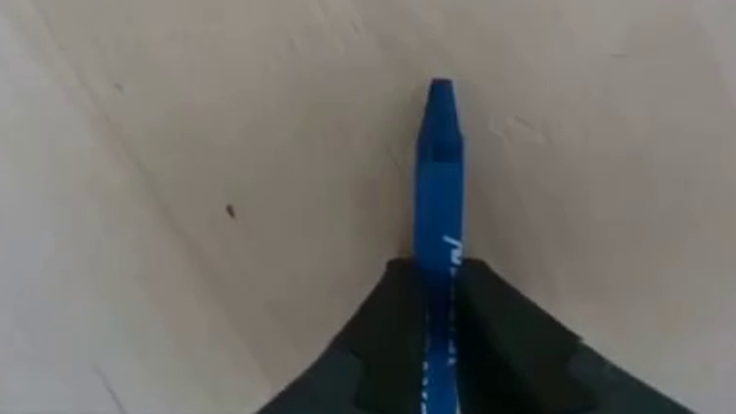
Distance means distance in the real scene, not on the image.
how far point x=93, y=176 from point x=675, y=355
99mm
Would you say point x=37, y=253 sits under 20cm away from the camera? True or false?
true
